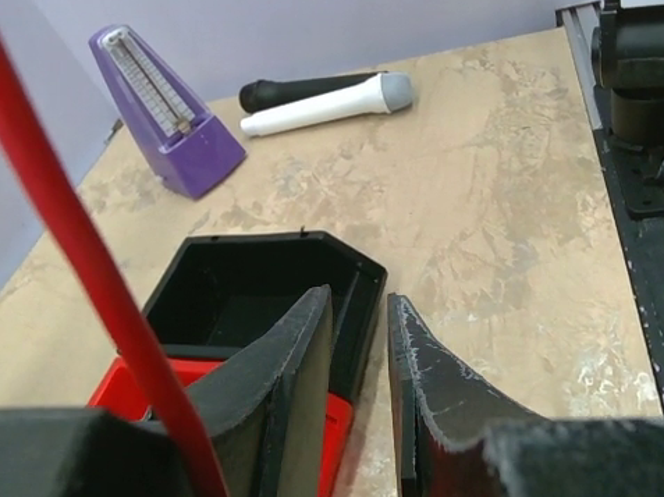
- In this image, is the purple metronome at (188, 146) narrower than 4 cm? True or false?
- false
